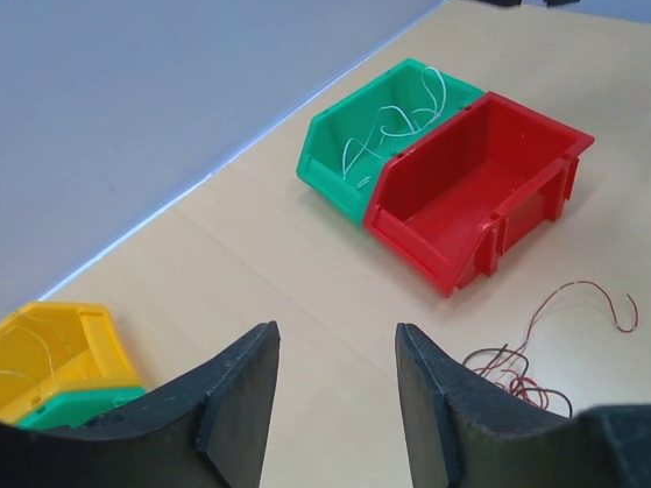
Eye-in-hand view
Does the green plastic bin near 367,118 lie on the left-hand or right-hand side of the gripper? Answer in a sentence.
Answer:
That's right.
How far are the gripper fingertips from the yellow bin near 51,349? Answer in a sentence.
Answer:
I'd put it at 408 mm.
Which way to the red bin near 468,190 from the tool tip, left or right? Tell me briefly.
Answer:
Right, that's it.
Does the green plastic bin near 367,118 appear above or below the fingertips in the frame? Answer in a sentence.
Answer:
In the frame, the green plastic bin near 367,118 is above the fingertips.
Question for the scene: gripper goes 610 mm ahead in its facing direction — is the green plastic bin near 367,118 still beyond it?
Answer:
no
